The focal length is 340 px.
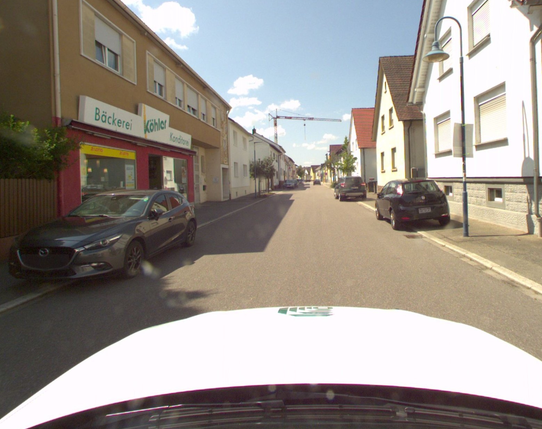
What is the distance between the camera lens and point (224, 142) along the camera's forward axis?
26954 millimetres

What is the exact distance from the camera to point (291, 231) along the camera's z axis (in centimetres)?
1002

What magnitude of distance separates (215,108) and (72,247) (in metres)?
20.7

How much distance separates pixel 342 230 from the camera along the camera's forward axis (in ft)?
32.4

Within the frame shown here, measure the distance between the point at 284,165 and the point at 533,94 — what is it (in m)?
63.0

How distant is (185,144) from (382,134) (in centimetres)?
1479

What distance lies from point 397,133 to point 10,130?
60.6 ft

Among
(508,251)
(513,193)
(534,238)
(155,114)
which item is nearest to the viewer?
(508,251)

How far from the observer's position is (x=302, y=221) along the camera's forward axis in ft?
40.2

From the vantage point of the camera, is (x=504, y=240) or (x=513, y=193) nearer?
(x=504, y=240)

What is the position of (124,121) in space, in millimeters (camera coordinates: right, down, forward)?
(-4954, -3171, 11742)

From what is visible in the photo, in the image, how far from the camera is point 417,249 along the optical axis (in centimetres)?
705

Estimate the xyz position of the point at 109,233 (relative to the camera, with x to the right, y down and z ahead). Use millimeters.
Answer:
(-2530, 273, 5676)

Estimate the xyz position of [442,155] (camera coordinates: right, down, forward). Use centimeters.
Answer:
(679, -229, 1257)

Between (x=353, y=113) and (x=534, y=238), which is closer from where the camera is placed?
(x=534, y=238)

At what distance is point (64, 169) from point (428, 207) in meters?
9.91

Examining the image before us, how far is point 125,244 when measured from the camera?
5.82 metres

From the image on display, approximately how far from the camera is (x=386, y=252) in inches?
273

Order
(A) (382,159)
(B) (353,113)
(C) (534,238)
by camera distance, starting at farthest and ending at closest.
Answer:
(B) (353,113) → (A) (382,159) → (C) (534,238)

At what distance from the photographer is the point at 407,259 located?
632cm

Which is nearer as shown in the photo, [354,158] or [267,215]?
[267,215]

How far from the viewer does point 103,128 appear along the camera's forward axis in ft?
34.7

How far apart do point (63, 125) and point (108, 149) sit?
2.33 m
